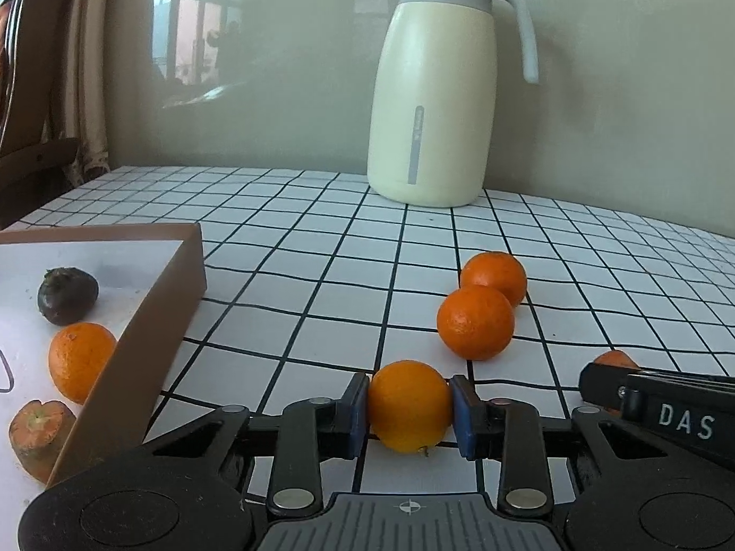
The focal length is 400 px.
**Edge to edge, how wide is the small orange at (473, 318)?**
4.0 centimeters

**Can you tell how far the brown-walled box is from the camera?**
10.9 centimeters

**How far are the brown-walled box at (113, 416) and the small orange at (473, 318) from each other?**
16.4 centimeters

